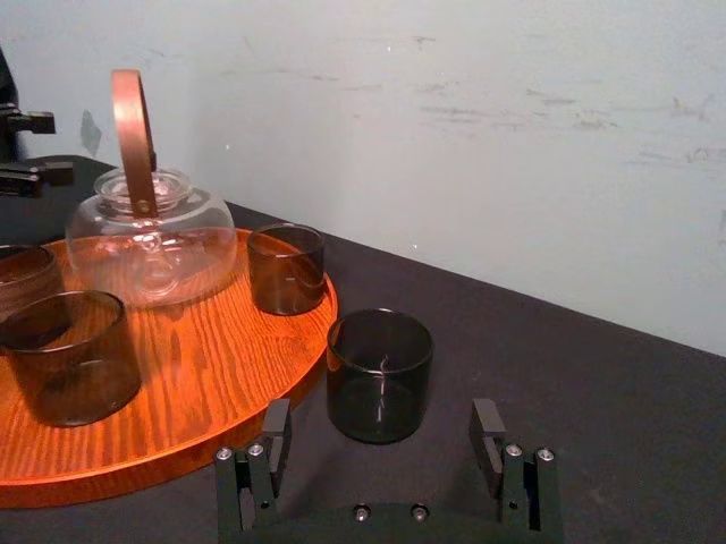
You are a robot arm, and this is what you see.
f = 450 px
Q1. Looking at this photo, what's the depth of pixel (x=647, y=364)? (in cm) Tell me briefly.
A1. The estimated depth of pixel (x=647, y=364) from the camera is 36.2 centimetres.

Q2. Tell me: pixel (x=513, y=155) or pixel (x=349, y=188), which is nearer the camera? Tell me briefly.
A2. Checking pixel (x=513, y=155) against pixel (x=349, y=188), the one with less depth is pixel (x=513, y=155).

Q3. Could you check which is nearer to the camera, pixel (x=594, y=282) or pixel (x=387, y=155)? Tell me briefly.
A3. Of pixel (x=594, y=282) and pixel (x=387, y=155), nearest the camera position is pixel (x=594, y=282).

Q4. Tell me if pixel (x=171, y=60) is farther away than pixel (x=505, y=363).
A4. Yes.

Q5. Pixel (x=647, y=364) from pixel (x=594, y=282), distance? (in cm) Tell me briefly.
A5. From pixel (x=647, y=364) to pixel (x=594, y=282) it is 8.9 centimetres.

